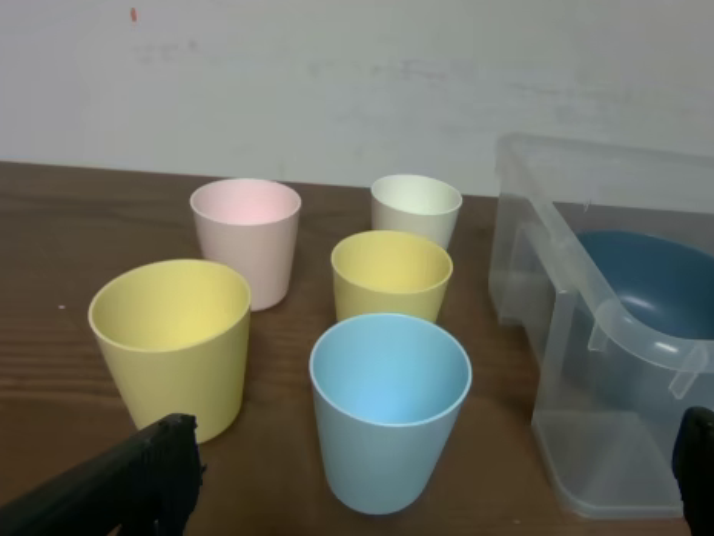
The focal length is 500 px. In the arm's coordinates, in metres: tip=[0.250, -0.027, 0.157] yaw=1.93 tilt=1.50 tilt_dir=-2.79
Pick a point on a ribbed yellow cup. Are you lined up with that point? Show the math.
Ribbed yellow cup: at (169, 312)
Where the gripper would land if lowered vertically: below the image
Offset right in the image ≈ -0.133 m
Offset up in the image ≈ 0.171 m
Image right, in the arm's axes = (cos(yaw), sin(yaw)) = (cos(1.93), sin(1.93)) = (-0.352, 0.936)
Image up, in the arm's axes = (-sin(yaw), cos(yaw)) = (-0.936, -0.352)
Move = offset right * image right + offset up * image up = -0.133 * (-0.352, 0.936) + 0.171 * (-0.936, -0.352) = (-0.113, -0.185) m
New position = tip + move = (0.250, -0.027) + (-0.113, -0.185) = (0.137, -0.212) m
Length of the move = sqrt((-0.113)^2 + (-0.185)^2) = 0.217 m
Lined up (within 0.02 m)? 0.217 >= 0.02, so no
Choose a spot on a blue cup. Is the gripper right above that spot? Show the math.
Blue cup: at (390, 367)
Where the gripper would land if lowered vertically: below the image
Offset right in the image ≈ -0.002 m
Offset up in the image ≈ 0.144 m
Image right, in the arm's axes = (cos(yaw), sin(yaw)) = (cos(1.93), sin(1.93)) = (-0.352, 0.936)
Image up, in the arm's axes = (-sin(yaw), cos(yaw)) = (-0.936, -0.352)
Move = offset right * image right + offset up * image up = -0.002 * (-0.352, 0.936) + 0.144 * (-0.936, -0.352) = (-0.134, -0.053) m
New position = tip + move = (0.250, -0.027) + (-0.134, -0.053) = (0.116, -0.080) m
Length of the move = sqrt((-0.134)^2 + (-0.053)^2) = 0.144 m
Lined up (within 0.02 m)? 0.144 >= 0.02, so no
